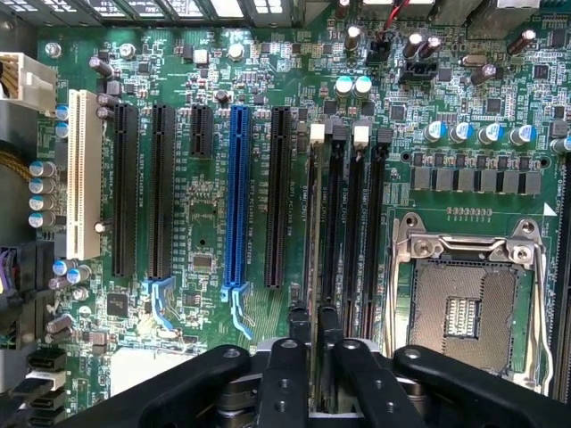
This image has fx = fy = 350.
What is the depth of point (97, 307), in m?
0.195
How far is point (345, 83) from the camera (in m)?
0.169
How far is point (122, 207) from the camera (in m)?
0.181
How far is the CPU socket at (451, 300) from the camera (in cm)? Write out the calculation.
Actual size ≈ 7.7 cm
Edge pixels: (386, 297), (545, 306)
Size in pixels = sqrt((545 - 386)^2 + (306 - 297)^2) = 159 px
Distance = focal length * actual size / size in pixels = 350 * 7.7 / 159 = 16.9 cm
